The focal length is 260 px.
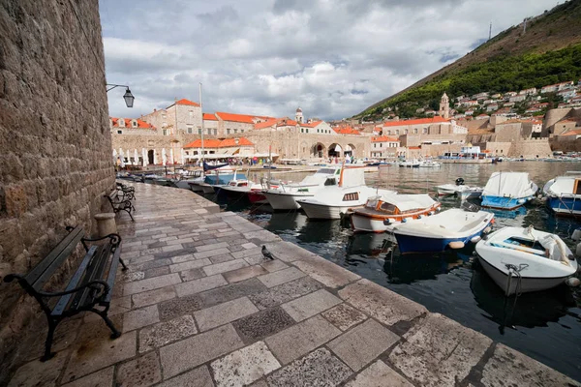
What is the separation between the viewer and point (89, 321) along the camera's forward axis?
7.73 ft

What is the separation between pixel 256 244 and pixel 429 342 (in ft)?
9.93

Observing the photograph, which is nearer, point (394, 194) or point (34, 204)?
point (34, 204)

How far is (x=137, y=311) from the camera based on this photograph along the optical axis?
2549mm

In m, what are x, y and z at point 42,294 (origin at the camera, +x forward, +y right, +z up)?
(1.80, -1.75, -0.71)

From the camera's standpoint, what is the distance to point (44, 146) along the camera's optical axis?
2697 millimetres

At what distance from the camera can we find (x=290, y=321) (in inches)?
94.0

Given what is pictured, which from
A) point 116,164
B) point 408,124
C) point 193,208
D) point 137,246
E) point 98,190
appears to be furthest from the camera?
point 408,124

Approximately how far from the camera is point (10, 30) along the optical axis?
2.12 metres

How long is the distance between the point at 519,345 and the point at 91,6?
10.4 meters

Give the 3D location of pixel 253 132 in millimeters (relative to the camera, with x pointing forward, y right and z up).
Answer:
(44812, -6533, 10775)

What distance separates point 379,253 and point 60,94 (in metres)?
8.03

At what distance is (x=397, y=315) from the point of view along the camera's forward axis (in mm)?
2451

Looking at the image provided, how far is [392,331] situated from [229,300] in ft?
5.37

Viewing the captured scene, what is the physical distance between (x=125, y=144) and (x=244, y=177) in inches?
1176

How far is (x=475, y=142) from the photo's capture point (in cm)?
6838

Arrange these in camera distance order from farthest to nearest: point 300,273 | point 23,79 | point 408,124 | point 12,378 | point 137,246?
point 408,124, point 137,246, point 300,273, point 23,79, point 12,378

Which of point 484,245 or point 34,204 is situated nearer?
point 34,204

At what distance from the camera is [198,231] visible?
17.7 feet

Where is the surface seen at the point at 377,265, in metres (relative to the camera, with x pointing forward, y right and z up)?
(7.13, 2.42, -2.01)

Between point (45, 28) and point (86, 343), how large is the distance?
11.0 feet

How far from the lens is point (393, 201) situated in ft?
31.2

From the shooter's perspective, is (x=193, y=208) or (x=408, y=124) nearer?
(x=193, y=208)
